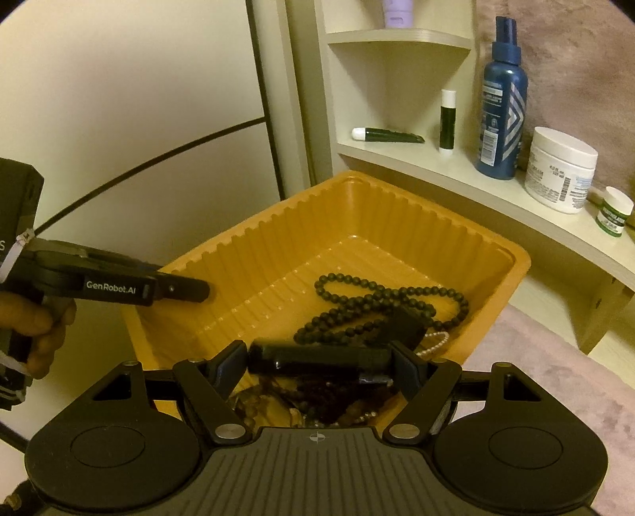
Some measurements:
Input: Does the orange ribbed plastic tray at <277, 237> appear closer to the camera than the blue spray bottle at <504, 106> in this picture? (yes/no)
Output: no
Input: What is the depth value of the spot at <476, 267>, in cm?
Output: 21.9 centimeters
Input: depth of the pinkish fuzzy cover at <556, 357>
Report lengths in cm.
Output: 17.7 centimeters
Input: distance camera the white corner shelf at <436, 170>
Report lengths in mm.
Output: 236 millimeters
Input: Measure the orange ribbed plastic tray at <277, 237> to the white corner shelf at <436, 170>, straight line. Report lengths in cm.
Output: 15.6 centimeters
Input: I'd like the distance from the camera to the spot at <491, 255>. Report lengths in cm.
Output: 20.6 centimeters
